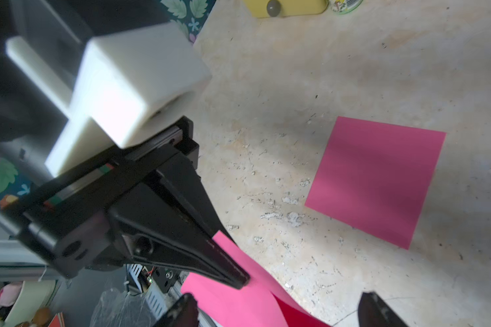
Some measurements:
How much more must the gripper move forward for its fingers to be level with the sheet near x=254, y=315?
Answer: About 0.7 inches
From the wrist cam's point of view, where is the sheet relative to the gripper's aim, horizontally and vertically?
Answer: 0.4 inches to the left, 1.3 inches down
